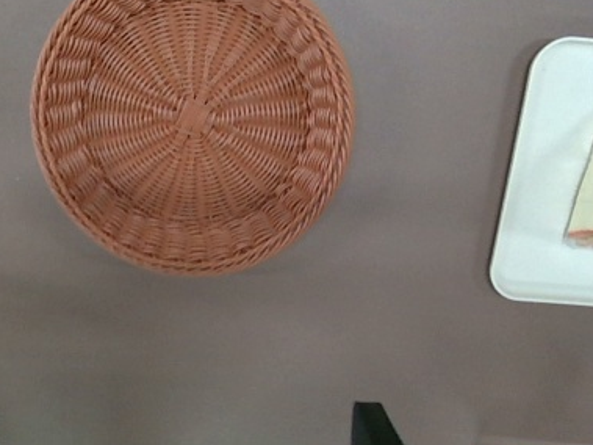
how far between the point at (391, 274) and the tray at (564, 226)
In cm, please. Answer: 18.0
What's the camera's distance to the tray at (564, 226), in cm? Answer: 65.6
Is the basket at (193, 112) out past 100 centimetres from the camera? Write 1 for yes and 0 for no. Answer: 0
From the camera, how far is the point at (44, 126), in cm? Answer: 53.3
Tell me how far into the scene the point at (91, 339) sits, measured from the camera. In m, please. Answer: 0.649
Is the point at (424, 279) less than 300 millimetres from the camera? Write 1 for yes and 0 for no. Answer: 0
